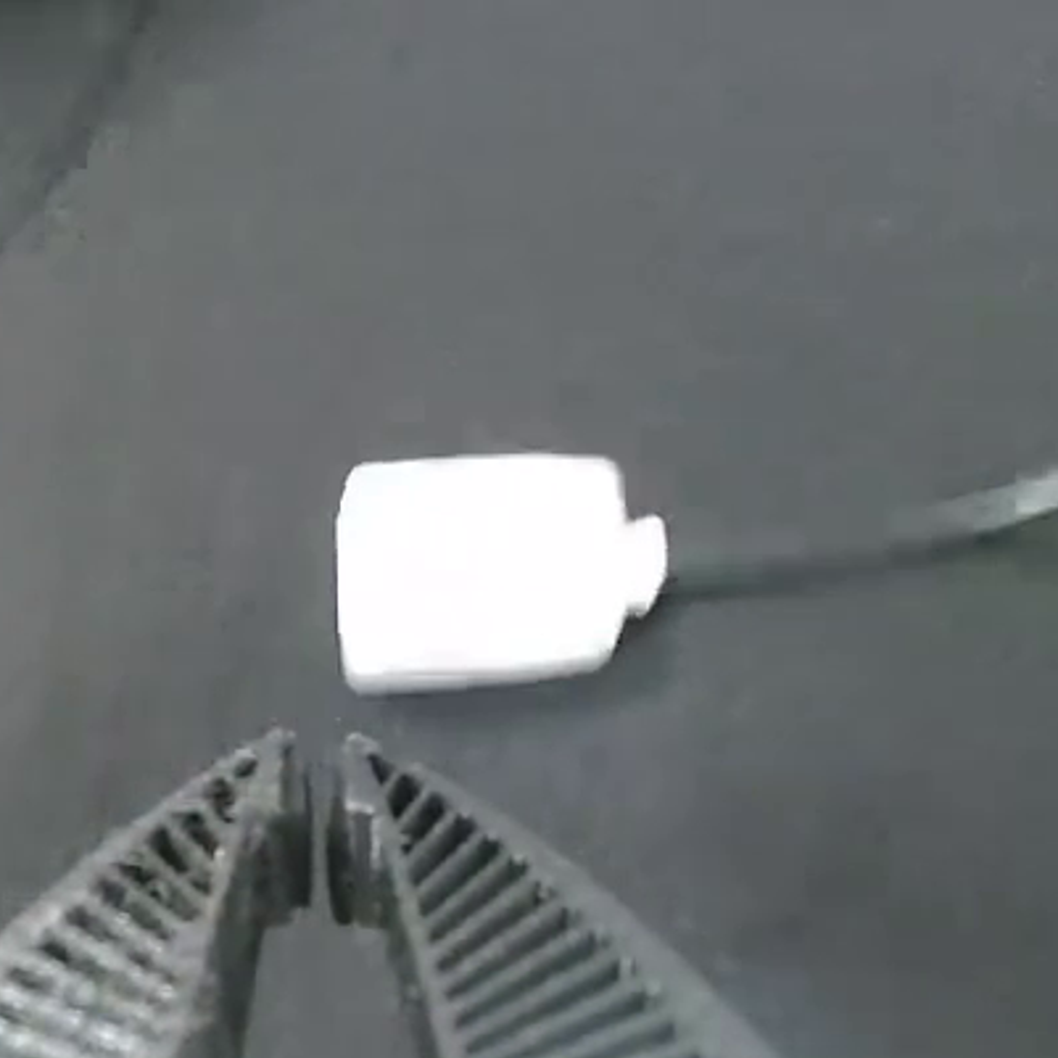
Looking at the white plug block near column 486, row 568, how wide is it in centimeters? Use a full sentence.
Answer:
The white plug block near column 486, row 568 has a width of 5.6 cm.
